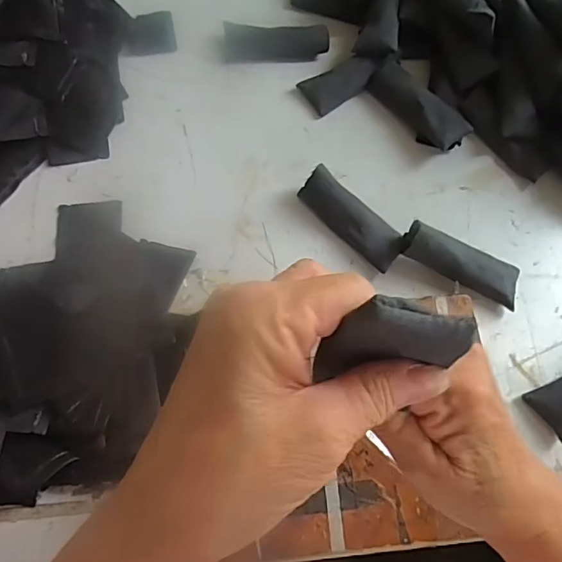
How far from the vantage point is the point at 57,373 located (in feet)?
1.123

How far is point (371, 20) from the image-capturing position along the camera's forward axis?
0.487m

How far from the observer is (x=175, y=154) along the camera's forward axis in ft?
1.509

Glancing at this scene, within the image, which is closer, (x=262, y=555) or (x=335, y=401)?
(x=335, y=401)

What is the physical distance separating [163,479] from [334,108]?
0.421 meters

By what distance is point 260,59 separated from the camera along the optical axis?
506 millimetres

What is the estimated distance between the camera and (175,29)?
1.708 ft

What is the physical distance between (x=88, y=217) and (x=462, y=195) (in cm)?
34.5

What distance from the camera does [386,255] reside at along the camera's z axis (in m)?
0.415

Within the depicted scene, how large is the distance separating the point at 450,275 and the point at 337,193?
0.119m

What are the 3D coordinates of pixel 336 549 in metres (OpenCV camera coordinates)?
(0.038, 0.184, 0.331)

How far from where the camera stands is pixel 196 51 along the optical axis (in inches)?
19.99

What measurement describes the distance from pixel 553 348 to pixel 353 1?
0.414 meters

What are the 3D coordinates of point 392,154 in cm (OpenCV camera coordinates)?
(10.9, -12.2, 46.9)

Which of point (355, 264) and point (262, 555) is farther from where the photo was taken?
point (355, 264)

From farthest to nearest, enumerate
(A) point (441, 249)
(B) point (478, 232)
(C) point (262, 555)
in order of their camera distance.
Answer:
(B) point (478, 232) → (A) point (441, 249) → (C) point (262, 555)

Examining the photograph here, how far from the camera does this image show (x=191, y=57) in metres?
0.506

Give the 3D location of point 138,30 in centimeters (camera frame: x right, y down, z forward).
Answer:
(-15.1, -26.6, 51.3)

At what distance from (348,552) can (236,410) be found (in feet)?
0.832

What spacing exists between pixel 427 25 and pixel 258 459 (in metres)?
0.502

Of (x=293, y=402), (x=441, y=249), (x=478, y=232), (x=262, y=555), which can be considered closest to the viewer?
(x=293, y=402)

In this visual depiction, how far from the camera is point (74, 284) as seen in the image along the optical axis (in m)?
0.392

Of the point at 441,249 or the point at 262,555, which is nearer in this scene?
the point at 262,555
